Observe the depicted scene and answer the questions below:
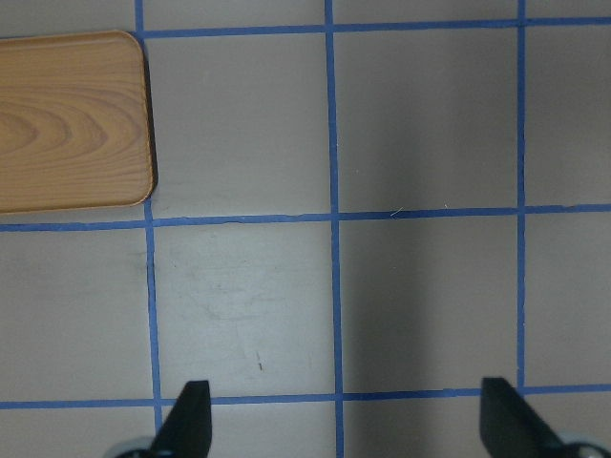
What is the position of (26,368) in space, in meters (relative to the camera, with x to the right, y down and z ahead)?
(-0.376, 0.187, 0.584)

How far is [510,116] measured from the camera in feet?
1.855

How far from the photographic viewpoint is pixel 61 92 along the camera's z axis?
562 millimetres

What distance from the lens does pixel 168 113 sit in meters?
0.566

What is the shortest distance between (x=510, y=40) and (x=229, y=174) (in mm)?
396

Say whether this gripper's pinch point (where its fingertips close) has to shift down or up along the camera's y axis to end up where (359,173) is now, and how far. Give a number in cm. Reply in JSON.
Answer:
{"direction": "up", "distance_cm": 13.0}

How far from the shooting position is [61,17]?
560 millimetres

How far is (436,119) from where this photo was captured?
0.566 metres

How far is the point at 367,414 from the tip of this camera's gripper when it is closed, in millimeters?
470

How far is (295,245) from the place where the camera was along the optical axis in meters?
0.574

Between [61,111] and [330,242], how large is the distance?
384 mm

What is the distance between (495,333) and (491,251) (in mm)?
109

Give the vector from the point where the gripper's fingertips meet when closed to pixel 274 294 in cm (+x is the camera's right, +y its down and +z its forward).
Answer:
(-5.8, 2.8, 41.7)

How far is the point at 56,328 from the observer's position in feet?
1.905

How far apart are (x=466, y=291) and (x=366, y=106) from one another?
0.273 meters

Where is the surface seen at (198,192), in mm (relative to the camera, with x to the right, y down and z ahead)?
(-144, -47, 571)

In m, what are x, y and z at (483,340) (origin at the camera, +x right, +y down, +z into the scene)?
(0.228, 0.147, 0.580)

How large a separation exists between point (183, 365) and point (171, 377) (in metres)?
0.023

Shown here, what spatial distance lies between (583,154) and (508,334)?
253 millimetres

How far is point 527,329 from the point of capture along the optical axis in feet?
1.901

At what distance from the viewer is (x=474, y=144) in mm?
567

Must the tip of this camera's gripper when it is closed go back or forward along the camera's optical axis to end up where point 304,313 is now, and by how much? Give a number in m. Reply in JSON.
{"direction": "forward", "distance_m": 0.419}
